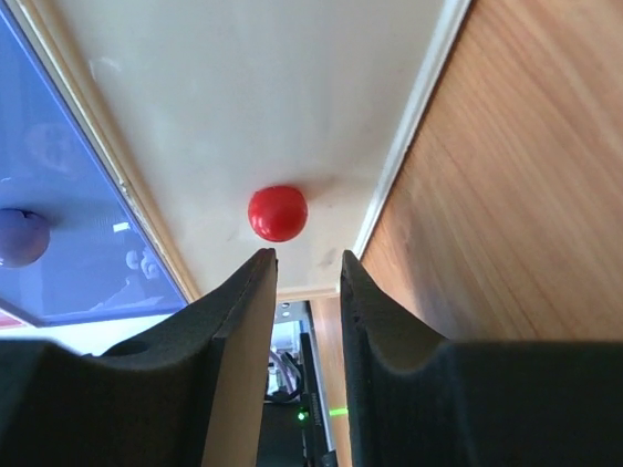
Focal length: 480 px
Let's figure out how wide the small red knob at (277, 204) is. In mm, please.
17 mm
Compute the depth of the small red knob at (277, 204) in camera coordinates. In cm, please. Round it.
14 cm
